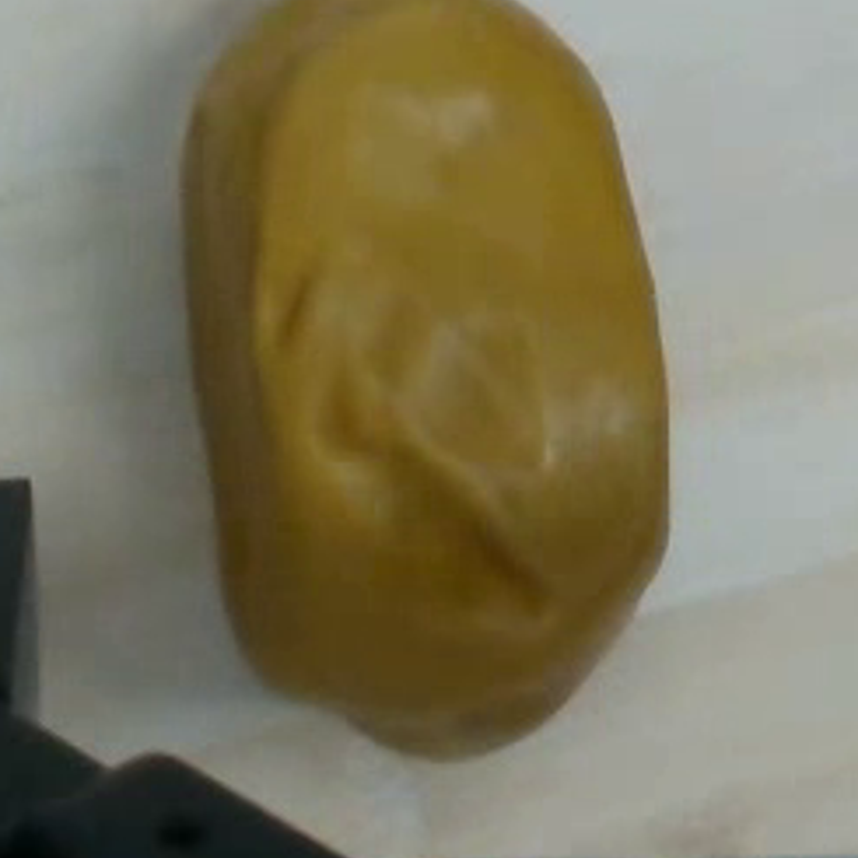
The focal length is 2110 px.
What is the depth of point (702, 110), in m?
0.253
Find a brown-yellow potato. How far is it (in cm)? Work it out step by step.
Pixel: (436, 344)
Edges: (198, 387), (656, 326)
Span in pixels = sqrt((656 - 198)^2 + (387 - 326)^2) = 462 px
True span ≈ 4.6 cm
Depth = focal length * true span / span in pixels = 2110 * 4.6 / 462 = 21.0 cm
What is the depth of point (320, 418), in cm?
20.4
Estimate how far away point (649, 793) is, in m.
0.247
